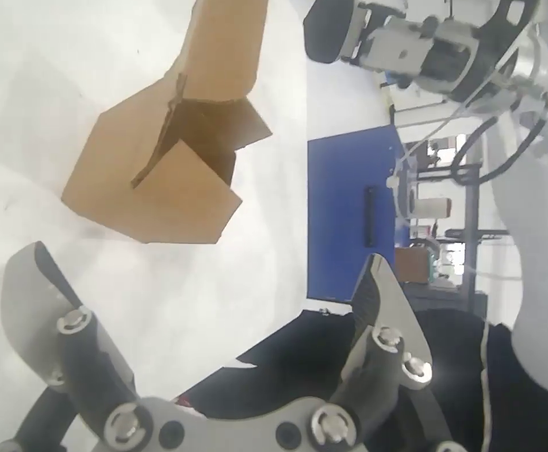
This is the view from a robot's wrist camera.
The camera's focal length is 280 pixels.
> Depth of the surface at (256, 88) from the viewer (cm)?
41.3cm
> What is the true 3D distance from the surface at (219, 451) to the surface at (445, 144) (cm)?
740.9cm
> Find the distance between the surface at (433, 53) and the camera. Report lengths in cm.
22.0cm
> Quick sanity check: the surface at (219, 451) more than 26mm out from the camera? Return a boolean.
true
